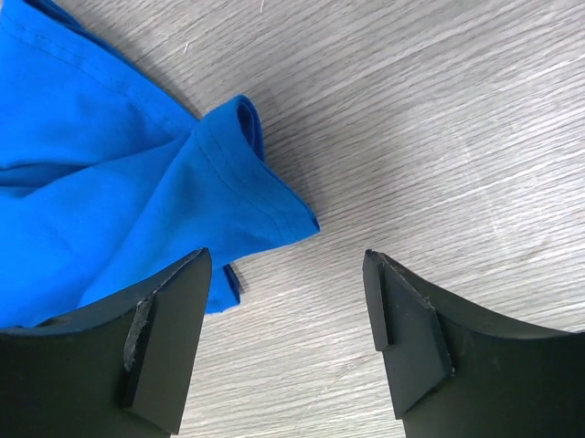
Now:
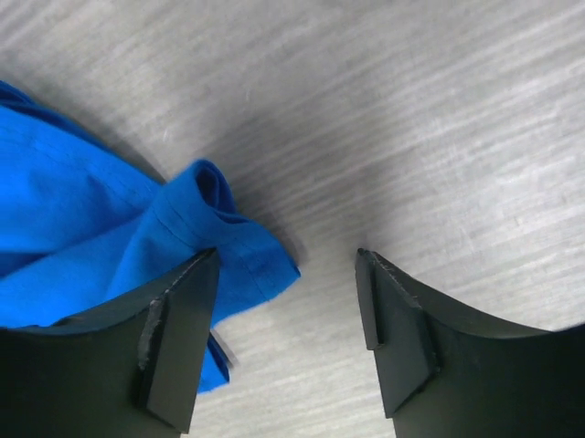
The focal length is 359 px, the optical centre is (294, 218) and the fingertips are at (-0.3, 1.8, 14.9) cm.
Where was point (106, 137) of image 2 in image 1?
[131, 50]
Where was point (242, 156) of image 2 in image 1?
[255, 66]
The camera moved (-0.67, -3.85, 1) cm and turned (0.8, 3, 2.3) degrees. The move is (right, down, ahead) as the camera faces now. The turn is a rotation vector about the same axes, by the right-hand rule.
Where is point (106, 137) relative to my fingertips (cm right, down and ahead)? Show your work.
In image 1: (131, 50)
Lens distortion: small
Without the rotation = (131, 50) rotated by (-0.8, -3, -2.3) degrees = (102, 59)
Disparity in y = 59 - 137 = -78 px
Pixels from centre = 59 - 218 = -159 px
Depth = (focal length * move down - pixels from centre * move ahead) / disparity = (359 * (-3.85) - (-159) * 1) / (-78) = (-1382.15 - (-159)) / (-78) = -1223.15 / (-78) = 15.7 cm
Right of the camera = (x - centre x) * depth / focal length = (106 - 294) * 15.7 / 359 = -8.2 cm
Down from the camera = (y - centre y) * depth / focal length = (137 - 218) * 15.7 / 359 = -3.5 cm
Offset = (right, down, depth) - fingertips = (-8.2, -3.5, 15.7) - (-0.3, 1.8, 14.9) = (-7.9, -5.3, 0.8) cm
Is that point where the fingertips would close? no
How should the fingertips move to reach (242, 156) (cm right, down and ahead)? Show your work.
In image 1: (255, 66)
Lens distortion: small
Without the rotation = (255, 66) rotated by (-0.8, -3, -2.3) degrees = (230, 73)
Disparity in y = 73 - 156 = -83 px
Pixels from centre = 73 - 218 = -145 px
Depth = (focal length * move down - pixels from centre * move ahead) / disparity = (359 * (-3.85) - (-145) * 1) / (-83) = (-1382.15 - (-145)) / (-83) = -1237.15 / (-83) = 14.9 cm
Right of the camera = (x - centre x) * depth / focal length = (242 - 294) * 14.9 / 359 = -2.2 cm
Down from the camera = (y - centre y) * depth / focal length = (156 - 218) * 14.9 / 359 = -2.6 cm
Offset = (right, down, depth) - fingertips = (-2.2, -2.6, 14.9) - (-0.3, 1.8, 14.9) = (-1.9, -4.4, 0.0) cm
Is that point where the fingertips would close? no
